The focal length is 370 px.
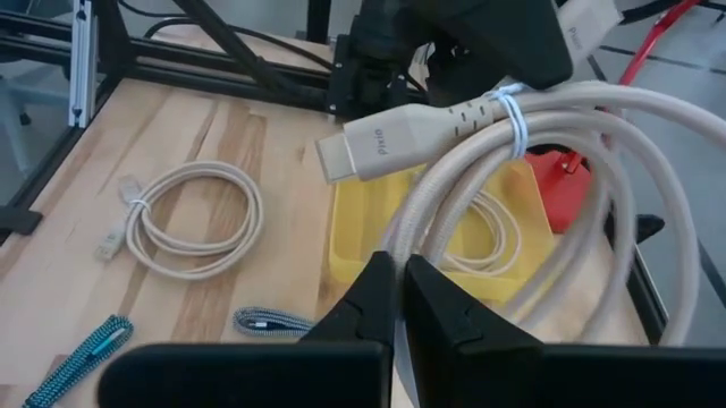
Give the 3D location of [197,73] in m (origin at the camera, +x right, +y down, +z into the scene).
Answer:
(-0.247, -0.201, 0.552)

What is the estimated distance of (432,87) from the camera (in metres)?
0.186

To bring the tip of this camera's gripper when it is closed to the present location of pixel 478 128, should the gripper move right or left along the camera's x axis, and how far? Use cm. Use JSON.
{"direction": "right", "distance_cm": 2.6}

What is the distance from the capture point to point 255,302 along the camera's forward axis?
38.5cm

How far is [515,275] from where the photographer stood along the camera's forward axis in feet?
1.448

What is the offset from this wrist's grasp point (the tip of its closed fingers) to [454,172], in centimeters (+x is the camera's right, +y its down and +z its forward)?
(1.7, -2.9, 0.1)

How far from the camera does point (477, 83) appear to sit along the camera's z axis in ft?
0.565

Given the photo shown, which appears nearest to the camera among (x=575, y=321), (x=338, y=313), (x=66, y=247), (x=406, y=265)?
(x=338, y=313)

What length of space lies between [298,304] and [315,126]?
0.276 m

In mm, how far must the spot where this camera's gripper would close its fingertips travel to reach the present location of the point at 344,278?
303

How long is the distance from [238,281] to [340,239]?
12.5 cm

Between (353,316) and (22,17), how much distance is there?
70.5 cm

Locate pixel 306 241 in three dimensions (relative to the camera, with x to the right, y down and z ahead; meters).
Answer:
(-0.065, 0.042, 0.437)

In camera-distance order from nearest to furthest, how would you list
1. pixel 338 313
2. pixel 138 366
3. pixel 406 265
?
pixel 138 366, pixel 338 313, pixel 406 265

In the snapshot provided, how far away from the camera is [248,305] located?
381 mm

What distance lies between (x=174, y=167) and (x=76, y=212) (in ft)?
0.366

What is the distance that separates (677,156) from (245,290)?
2.840 meters

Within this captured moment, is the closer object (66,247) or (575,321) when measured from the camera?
(66,247)

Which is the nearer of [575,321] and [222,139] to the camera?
[575,321]

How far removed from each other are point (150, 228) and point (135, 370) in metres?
0.411

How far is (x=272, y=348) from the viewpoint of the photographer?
0.035m

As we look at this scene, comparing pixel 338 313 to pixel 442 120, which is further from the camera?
pixel 442 120

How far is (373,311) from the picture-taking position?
7.0 cm

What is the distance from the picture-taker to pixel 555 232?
0.519 meters

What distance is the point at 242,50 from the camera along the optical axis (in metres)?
0.507

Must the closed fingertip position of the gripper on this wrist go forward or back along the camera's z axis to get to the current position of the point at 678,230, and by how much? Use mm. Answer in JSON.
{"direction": "forward", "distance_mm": 24}

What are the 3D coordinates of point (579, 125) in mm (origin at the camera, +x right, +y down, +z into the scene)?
(70, -26, 119)
